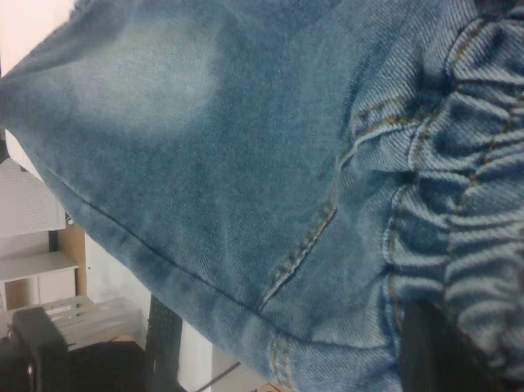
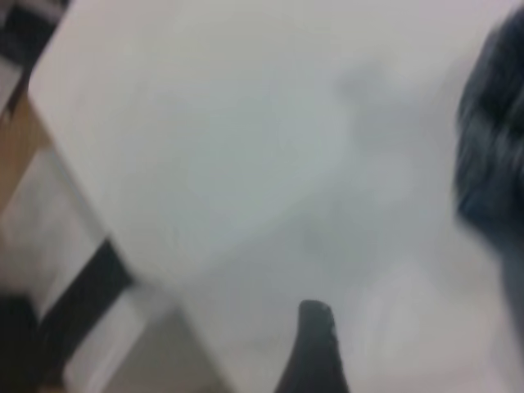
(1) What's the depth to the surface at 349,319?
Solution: 362 mm
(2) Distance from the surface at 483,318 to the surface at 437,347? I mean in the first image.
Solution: 20 mm
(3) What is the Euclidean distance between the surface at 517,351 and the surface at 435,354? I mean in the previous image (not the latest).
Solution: 25 mm
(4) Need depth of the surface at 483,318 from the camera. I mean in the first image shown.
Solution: 111 mm
